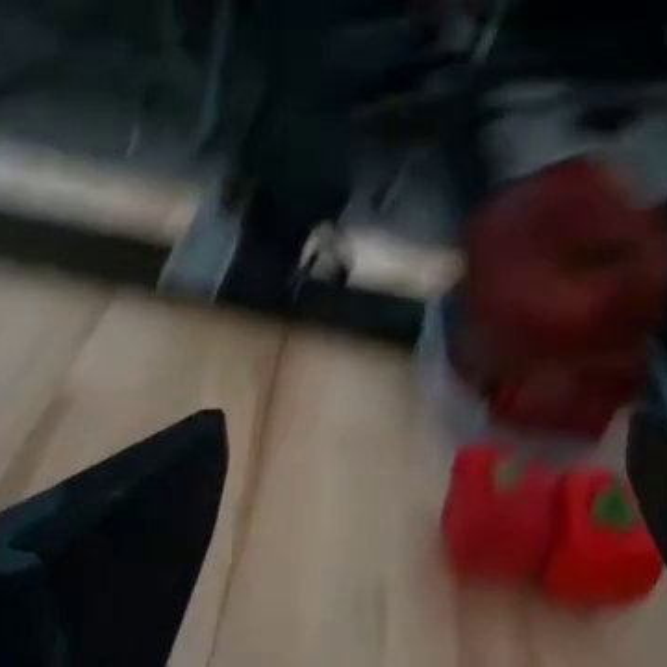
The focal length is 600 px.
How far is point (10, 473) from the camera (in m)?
0.35
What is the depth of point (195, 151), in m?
2.50
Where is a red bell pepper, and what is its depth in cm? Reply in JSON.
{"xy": [604, 571], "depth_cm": 33.8}
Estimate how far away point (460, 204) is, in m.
0.21
